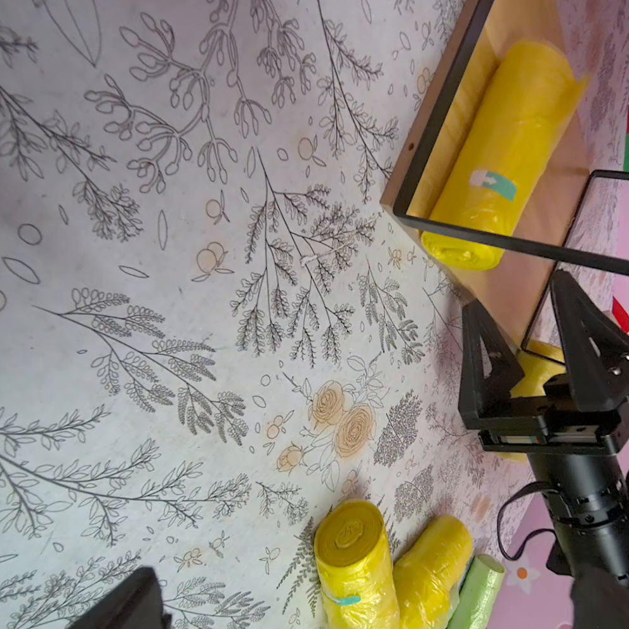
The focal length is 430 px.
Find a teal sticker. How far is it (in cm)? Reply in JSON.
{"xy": [498, 183], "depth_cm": 25.1}
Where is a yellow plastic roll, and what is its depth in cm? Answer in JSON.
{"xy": [350, 537], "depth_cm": 28.4}
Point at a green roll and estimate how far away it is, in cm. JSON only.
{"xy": [485, 577], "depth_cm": 58.1}
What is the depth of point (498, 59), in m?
0.27
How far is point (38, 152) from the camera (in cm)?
13.1
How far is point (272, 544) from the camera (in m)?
0.27
